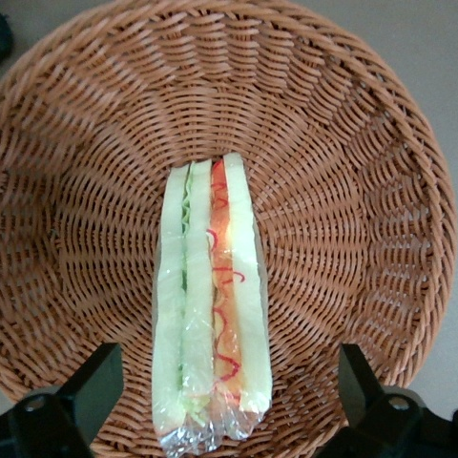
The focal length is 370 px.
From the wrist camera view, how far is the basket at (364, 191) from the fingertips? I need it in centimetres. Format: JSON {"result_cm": 14.7}
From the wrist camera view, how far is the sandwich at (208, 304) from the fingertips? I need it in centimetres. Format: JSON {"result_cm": 2.4}
